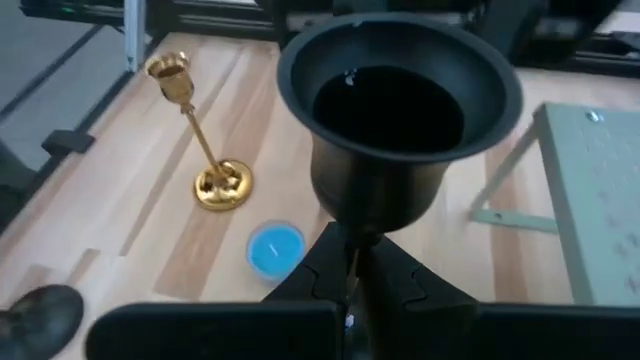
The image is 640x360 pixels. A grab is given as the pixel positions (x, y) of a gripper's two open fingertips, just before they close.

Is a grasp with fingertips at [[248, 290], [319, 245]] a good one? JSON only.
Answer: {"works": true}

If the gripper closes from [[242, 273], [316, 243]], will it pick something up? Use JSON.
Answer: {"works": true}

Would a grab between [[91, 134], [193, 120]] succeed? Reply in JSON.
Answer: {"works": false, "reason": "slips"}

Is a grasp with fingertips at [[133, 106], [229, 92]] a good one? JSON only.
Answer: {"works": true}

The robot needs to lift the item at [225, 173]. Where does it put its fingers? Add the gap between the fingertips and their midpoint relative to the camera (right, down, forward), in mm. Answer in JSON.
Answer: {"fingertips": [[151, 110], [214, 87]], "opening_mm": 52, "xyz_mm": [-110, -67, 258]}

